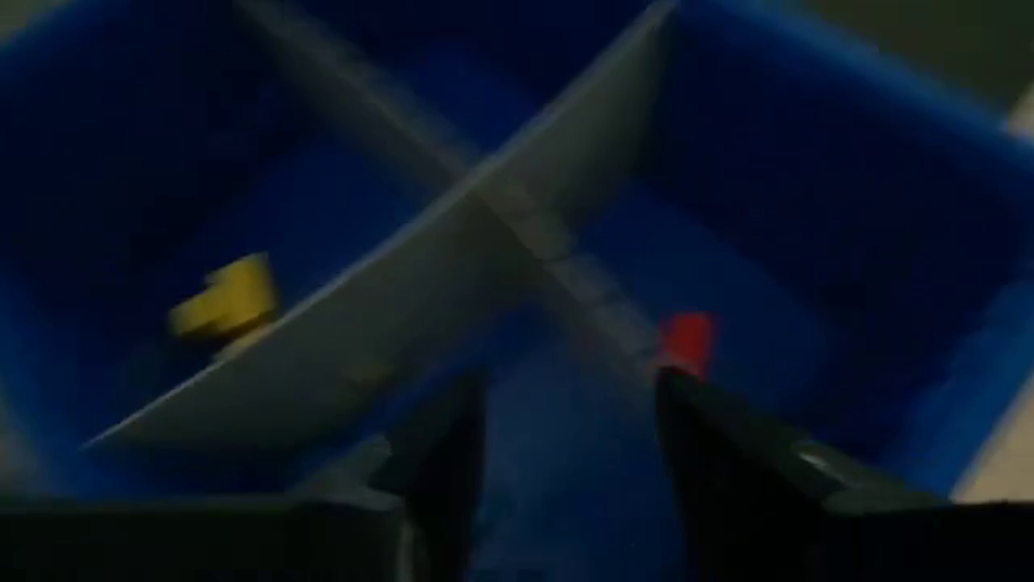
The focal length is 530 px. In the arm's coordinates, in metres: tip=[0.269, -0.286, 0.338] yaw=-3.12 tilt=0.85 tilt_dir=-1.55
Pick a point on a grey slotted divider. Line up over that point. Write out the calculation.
Grey slotted divider: pixel (487, 243)
Going straight down, the gripper lands at: (535, 521)
Error right in the image ≈ -0.033 m
Error up in the image ≈ 0.156 m
Image right, in the arm's axes = (cos(yaw), sin(yaw)) = (cos(-3.12), sin(-3.12)) = (-1.000, -0.022)
Image up, in the arm's axes = (-sin(yaw), cos(yaw)) = (0.022, -1.000)
Move = error right · image right + error up · image up = -0.033 · (-1.000, -0.022) + 0.156 · (0.022, -1.000) = (0.036, -0.155) m
Goal = tip + move = (0.269, -0.286) + (0.036, -0.155) = (0.305, -0.441) m
Distance to move = √(0.036² + (-0.155)²) = 0.159 m
Lined up before the move (within 0.02 m)? 0.159 ≥ 0.02, so no
